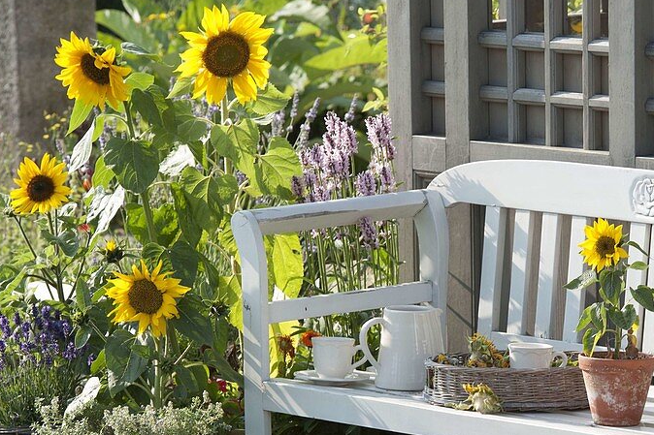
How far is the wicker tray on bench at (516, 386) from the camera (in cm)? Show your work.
Opposite edges: (424, 388), (585, 388)
Real size ≈ 37.5 cm
Apparent size = 585 - 424 = 161 px
Focal length ≈ 2980 px
Distance = focal length × real size / apparent size = 2980 × 37.5 / 161 = 694.1 cm
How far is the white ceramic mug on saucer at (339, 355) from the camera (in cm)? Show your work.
Opposite edges: (312, 358), (366, 358)
Real size ≈ 14.1 cm
Apparent size = 366 - 312 = 54 px
Distance = focal length × real size / apparent size = 2980 × 14.1 / 54 = 778.1 cm
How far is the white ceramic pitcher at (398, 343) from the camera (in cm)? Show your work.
Opposite edges: (359, 347), (445, 347)
Real size ≈ 21.5 cm
Apparent size = 445 - 359 = 86 px
Distance = focal length × real size / apparent size = 2980 × 21.5 / 86 = 745.0 cm
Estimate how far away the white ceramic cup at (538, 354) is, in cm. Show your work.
Opposite edges: (508, 356), (567, 356)
Real size ≈ 14.1 cm
Apparent size = 567 - 508 = 59 px
Distance = focal length × real size / apparent size = 2980 × 14.1 / 59 = 712.2 cm
